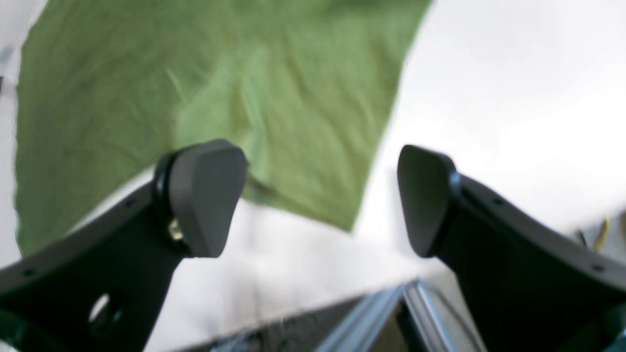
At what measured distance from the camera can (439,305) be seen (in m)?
0.865

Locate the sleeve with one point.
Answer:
[220,98]

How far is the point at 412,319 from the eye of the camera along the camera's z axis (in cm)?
87.5
